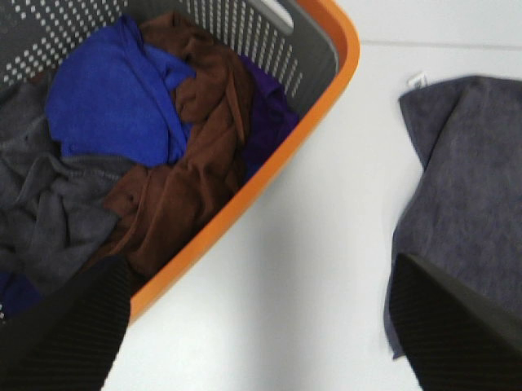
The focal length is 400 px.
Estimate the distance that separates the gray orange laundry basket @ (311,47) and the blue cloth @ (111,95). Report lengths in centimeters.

20

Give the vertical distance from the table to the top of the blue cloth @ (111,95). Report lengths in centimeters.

8

